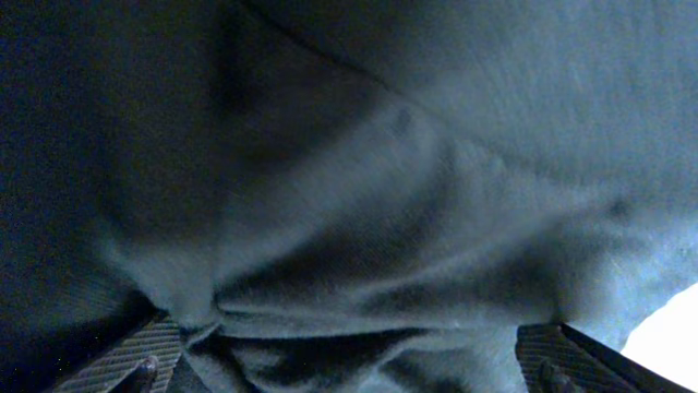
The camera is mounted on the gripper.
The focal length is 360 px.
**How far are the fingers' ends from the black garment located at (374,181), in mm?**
41 millimeters

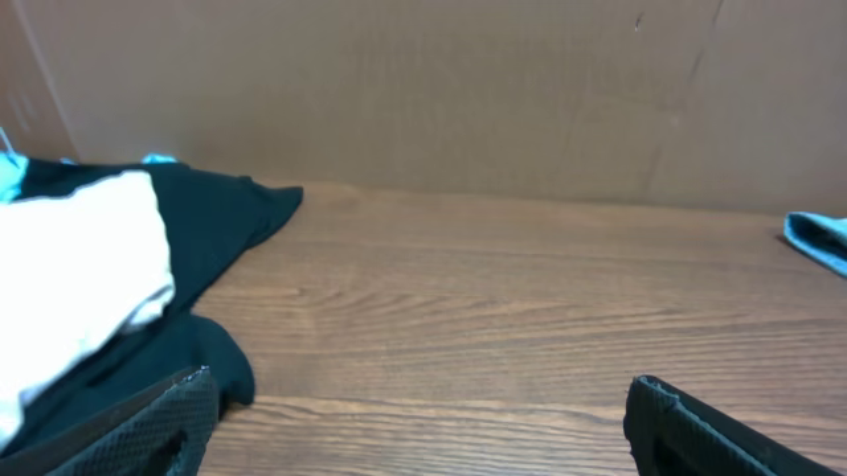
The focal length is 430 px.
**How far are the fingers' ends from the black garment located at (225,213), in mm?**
437 millimeters

